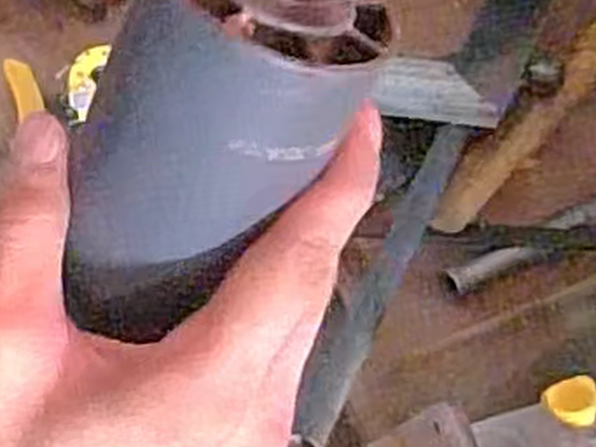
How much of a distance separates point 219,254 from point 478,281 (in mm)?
390

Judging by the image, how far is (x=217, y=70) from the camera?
0.716 ft

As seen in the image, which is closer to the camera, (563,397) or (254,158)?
(254,158)

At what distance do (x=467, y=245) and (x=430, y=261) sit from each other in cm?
2.5

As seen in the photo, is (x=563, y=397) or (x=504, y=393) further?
(x=504, y=393)

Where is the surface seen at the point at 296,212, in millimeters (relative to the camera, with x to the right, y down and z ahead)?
(-1, -3, 247)

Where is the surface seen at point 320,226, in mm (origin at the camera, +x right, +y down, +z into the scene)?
(5, 1, 248)

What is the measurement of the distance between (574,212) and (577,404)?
16.8 cm

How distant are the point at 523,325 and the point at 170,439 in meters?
0.40

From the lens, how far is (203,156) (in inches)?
9.23

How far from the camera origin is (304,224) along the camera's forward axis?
247 millimetres

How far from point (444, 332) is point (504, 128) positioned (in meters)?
0.13

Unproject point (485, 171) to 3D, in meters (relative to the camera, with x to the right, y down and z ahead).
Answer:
(0.111, -0.031, 0.617)

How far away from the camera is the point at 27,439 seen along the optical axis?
24.1 cm

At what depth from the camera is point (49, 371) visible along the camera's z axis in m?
0.24

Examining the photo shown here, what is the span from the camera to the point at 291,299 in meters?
0.25

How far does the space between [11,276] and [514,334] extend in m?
0.41

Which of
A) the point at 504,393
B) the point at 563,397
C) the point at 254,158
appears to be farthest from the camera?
the point at 504,393

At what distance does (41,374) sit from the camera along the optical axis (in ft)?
0.80

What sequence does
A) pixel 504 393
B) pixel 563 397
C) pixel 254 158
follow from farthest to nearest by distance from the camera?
pixel 504 393, pixel 563 397, pixel 254 158

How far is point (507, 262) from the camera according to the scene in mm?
627

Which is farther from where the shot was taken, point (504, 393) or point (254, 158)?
point (504, 393)

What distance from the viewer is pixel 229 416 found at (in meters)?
0.24
